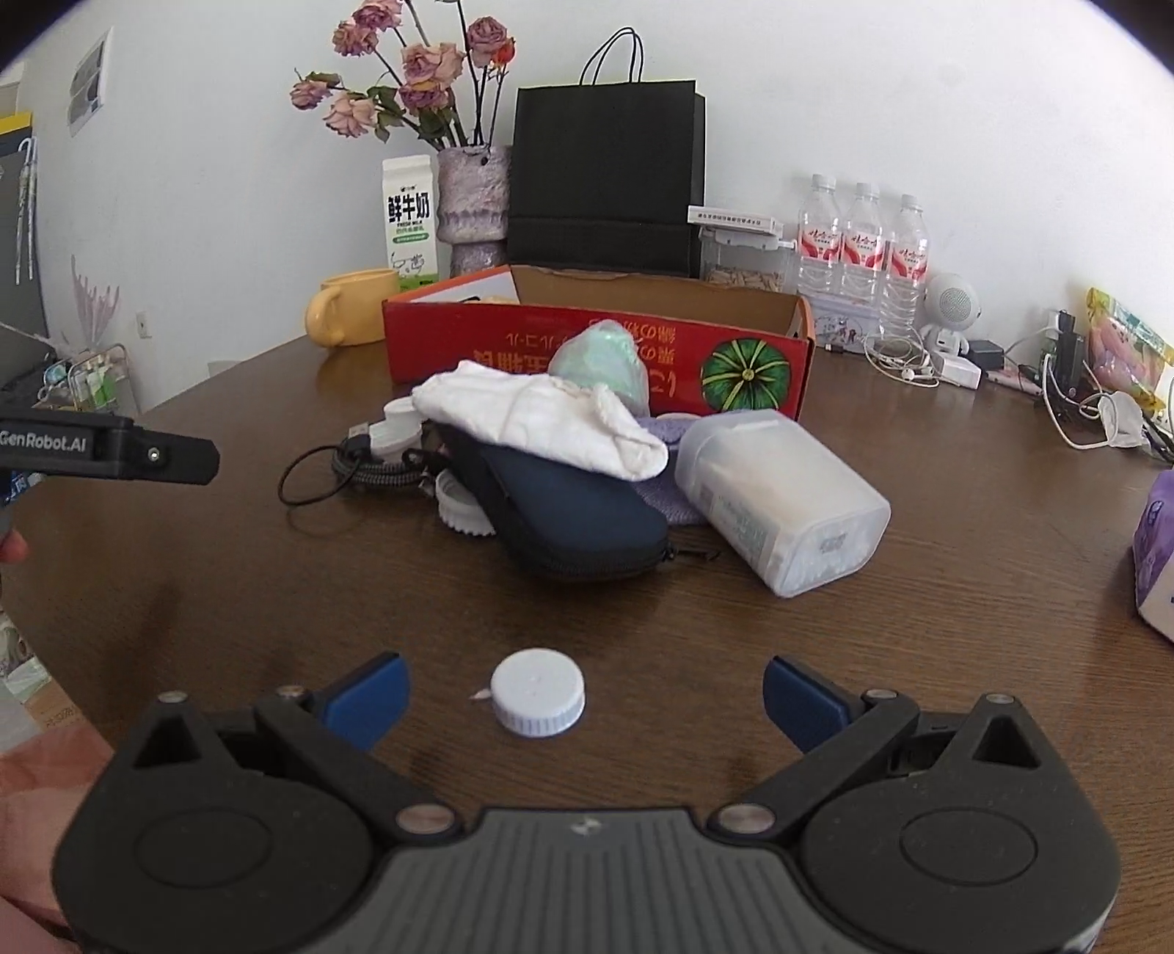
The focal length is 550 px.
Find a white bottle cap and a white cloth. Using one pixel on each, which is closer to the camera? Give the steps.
White bottle cap: pixel (540, 693), depth ≈ 16.2 cm
White cloth: pixel (544, 415), depth ≈ 22.9 cm
Comparison: 16.2 < 22.9
Closer to the camera: white bottle cap
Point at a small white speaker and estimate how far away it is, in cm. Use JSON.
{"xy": [952, 299], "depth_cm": 55.1}
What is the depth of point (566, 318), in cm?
34.7
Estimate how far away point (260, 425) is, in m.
0.362
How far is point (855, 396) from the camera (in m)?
0.442
